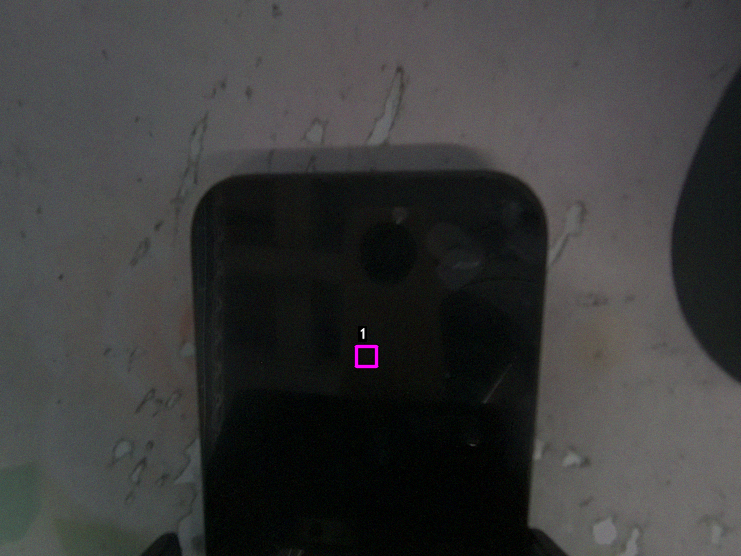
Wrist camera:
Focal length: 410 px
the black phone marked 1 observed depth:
8.6 cm
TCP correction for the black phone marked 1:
Right: 0.5 cm, up: 4.1 cm
